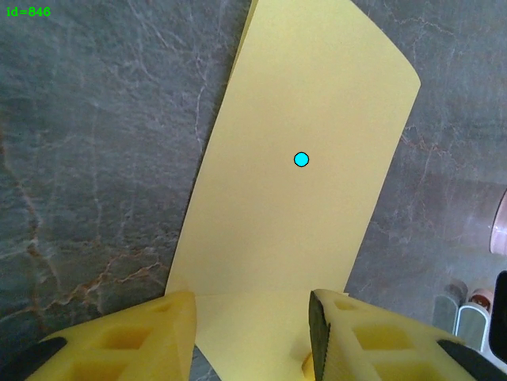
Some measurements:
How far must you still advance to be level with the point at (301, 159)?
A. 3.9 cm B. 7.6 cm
A. 3.9 cm
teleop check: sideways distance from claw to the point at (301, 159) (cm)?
1.7 cm right.
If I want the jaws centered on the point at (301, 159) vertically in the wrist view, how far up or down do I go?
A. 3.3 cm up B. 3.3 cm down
A. 3.3 cm up
